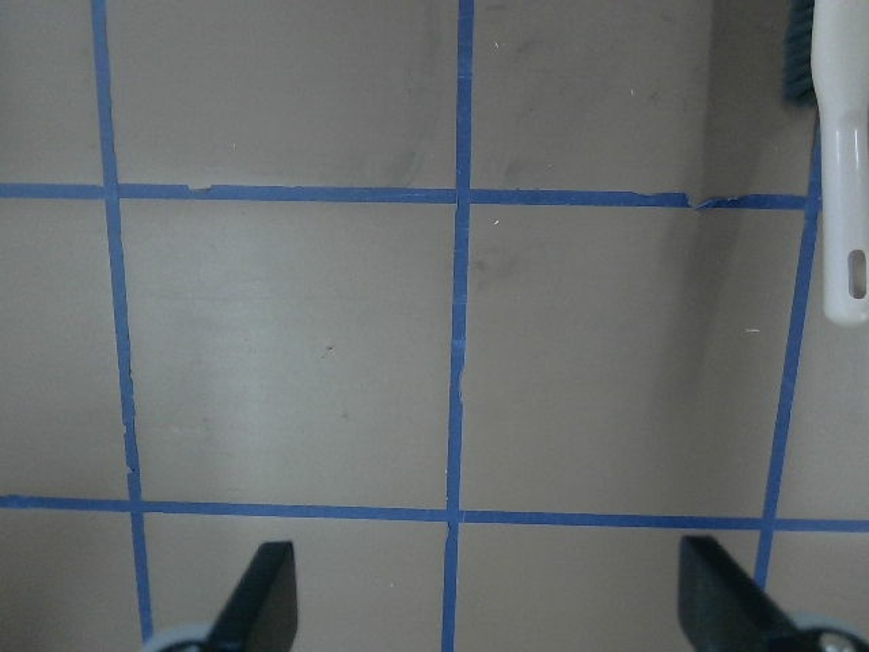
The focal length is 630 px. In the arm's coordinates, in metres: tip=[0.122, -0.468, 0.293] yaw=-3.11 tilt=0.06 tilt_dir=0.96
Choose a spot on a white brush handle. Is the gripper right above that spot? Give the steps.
White brush handle: pixel (839, 33)
Where the gripper would land: (470, 348)
Gap right in the image ~ 0.210 m
Gap up in the image ~ 0.191 m
Image right, in the arm's axes = (cos(yaw), sin(yaw)) = (cos(-3.11), sin(-3.11)) = (-1.000, -0.032)
Image up, in the arm's axes = (-sin(yaw), cos(yaw)) = (0.032, -1.000)
Move = gap right * image right + gap up * image up = 0.210 * (-1.000, -0.032) + 0.191 * (0.032, -1.000) = (-0.204, -0.198) m
New position = tip + move = (0.122, -0.468) + (-0.204, -0.198) = (-0.082, -0.666) m
Length of the move = sqrt((-0.204)**2 + (-0.198)**2) = 0.284 m
Lined up (within 0.02 m)? 0.284 >= 0.02, so no
